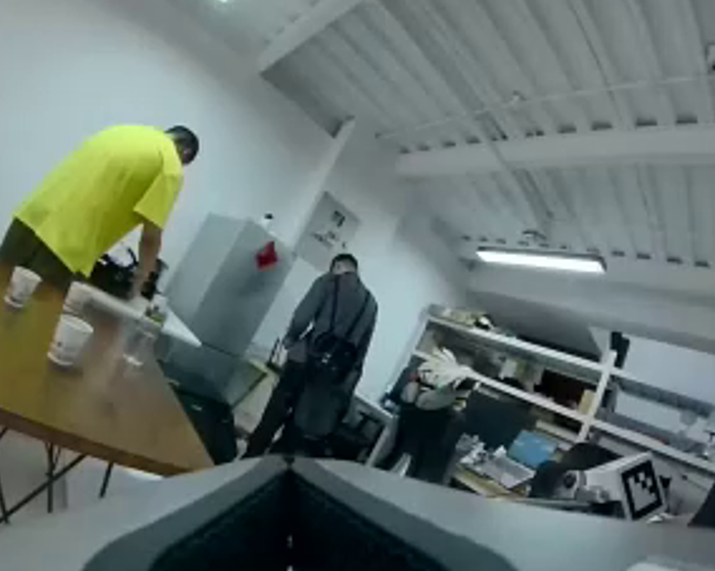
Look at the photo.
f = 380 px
front-most of the spot at <371, 81>, the spot at <56, 106> ... the spot at <56, 106>
the spot at <477, 202> depth ... 3.71 meters
distance from the spot at <3, 104> to the spot at <477, 202> ... 4.01 meters
camera range gap the spot at <472, 199> over the spot at <288, 205> ... 0.69 meters
shallower of the spot at <545, 210> and the spot at <3, 104> ... the spot at <3, 104>
distance the spot at <371, 81> to the spot at <472, 199> ... 1.59 meters
Distance (the spot at <56, 106>, the spot at <545, 210>) ... 3.90 meters
